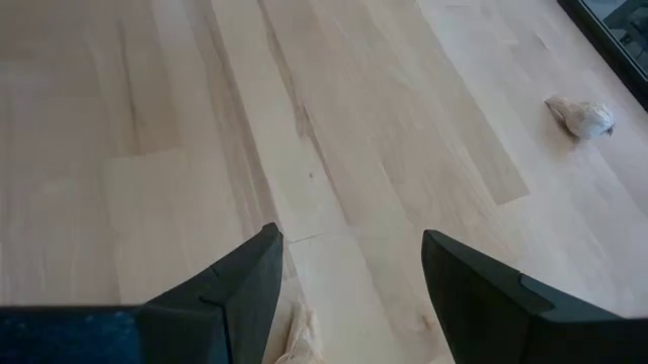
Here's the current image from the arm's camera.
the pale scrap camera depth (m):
0.186
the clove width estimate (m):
0.037
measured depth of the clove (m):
0.343
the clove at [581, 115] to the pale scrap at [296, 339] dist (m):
0.365
